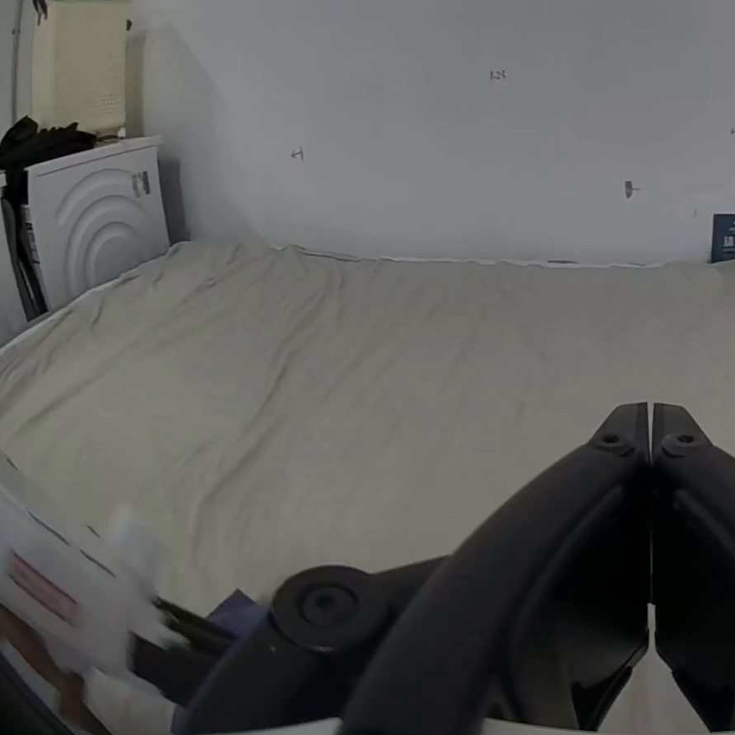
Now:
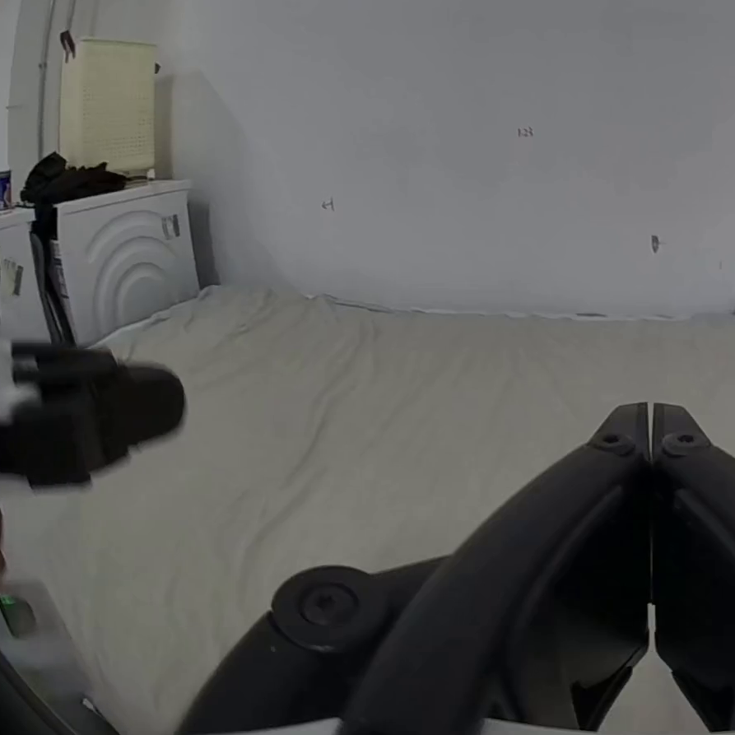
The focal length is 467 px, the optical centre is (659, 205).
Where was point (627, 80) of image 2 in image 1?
[603, 22]
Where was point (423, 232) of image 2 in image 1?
[392, 179]
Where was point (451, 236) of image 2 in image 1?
[421, 183]
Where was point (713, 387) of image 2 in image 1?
[684, 334]
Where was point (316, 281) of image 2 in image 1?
[286, 233]
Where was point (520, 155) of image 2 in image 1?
[492, 98]
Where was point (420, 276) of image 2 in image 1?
[389, 224]
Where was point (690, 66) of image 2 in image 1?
[668, 9]
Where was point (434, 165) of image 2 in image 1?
[404, 109]
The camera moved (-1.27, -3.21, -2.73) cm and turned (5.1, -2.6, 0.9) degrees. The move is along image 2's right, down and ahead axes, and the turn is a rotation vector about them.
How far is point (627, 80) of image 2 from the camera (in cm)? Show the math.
In image 1: (603, 22)
Lens distortion: too large to triangulate
Depth ≈ 115.9 cm
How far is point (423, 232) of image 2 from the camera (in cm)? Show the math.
In image 1: (392, 179)
Lens distortion: too large to triangulate
Depth ≈ 119.0 cm
